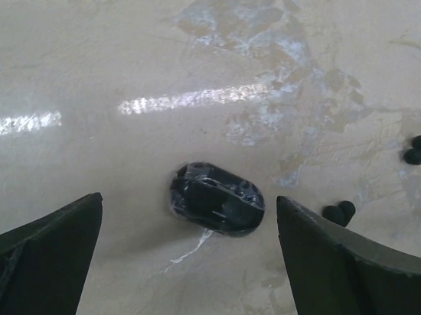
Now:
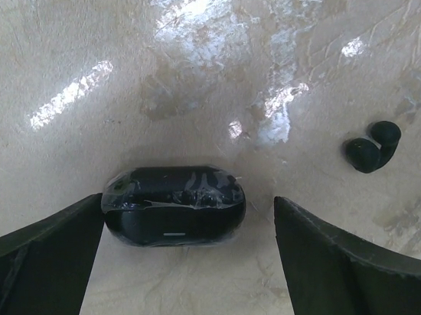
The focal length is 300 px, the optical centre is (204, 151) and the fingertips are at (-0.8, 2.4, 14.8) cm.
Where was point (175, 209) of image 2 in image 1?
[228, 195]
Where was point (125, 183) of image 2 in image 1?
[204, 165]
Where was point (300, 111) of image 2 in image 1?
[306, 176]
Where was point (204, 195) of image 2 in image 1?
[248, 194]
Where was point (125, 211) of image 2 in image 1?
[197, 183]
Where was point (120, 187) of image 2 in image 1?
[199, 167]
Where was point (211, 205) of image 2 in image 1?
[250, 202]
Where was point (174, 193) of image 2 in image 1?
[232, 185]
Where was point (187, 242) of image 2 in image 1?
[220, 226]
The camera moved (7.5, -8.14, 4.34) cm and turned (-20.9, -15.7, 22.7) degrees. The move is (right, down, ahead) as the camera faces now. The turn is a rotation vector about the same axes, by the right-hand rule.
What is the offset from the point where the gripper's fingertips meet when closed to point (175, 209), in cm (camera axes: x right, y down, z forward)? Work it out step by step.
Match in image 1: (228, 195)
Lens distortion: small
With the camera's turn undone = (228, 195) rotated by (20.9, 15.7, -22.7) degrees = (309, 54)
Parallax in y = 54 - 209 = -155 px
Pixels from centre = 54 - 151 = -97 px
Depth = (focal length * move down - pixels from centre * move ahead) / parallax = (300 * (-8.14) - (-97) * 4.34) / (-155) = (-2442 - (-420.98)) / (-155) = -2021.02 / (-155) = 13.0 cm
Right of the camera = (x - centre x) * depth / focal length = (175 - 204) * 13.0 / 300 = -1.3 cm
Down from the camera = (y - centre y) * depth / focal length = (209 - 151) * 13.0 / 300 = 2.5 cm
Offset = (right, down, depth) - fingertips = (-1.3, 2.5, 13.0) - (-0.8, 2.4, 14.8) = (-0.5, 0.1, -1.8) cm
Would closing now pinch that exact spot? maybe
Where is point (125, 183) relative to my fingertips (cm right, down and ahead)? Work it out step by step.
Match in image 1: (204, 165)
Lens distortion: small
With the camera's turn undone = (204, 165) rotated by (20.9, 15.7, -22.7) degrees = (272, 34)
Parallax in y = 34 - 183 = -149 px
Pixels from centre = 34 - 151 = -117 px
Depth = (focal length * move down - pixels from centre * move ahead) / parallax = (300 * (-8.14) - (-117) * 4.34) / (-149) = (-2442 - (-507.78)) / (-149) = -1934.22 / (-149) = 13.0 cm
Right of the camera = (x - centre x) * depth / focal length = (125 - 204) * 13.0 / 300 = -3.4 cm
Down from the camera = (y - centre y) * depth / focal length = (183 - 151) * 13.0 / 300 = 1.4 cm
Offset = (right, down, depth) - fingertips = (-3.4, 1.4, 13.0) - (-0.8, 2.4, 14.8) = (-2.6, -1.0, -1.8) cm
Would closing now pinch that exact spot? no
